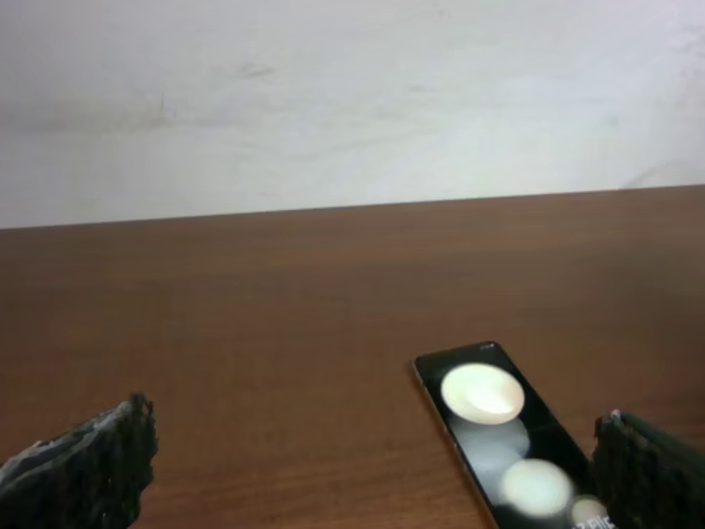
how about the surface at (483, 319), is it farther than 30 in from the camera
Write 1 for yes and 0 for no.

0

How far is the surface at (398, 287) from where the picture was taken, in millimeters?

Roughly 455 mm from the viewpoint.

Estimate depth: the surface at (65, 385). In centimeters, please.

Estimated at 36.0 cm.

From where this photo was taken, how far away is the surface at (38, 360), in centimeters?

Its depth is about 38.5 cm.

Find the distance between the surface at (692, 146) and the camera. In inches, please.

Depth: 24.7 in.

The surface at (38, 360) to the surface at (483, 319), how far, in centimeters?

Roughly 35.9 cm in a straight line.

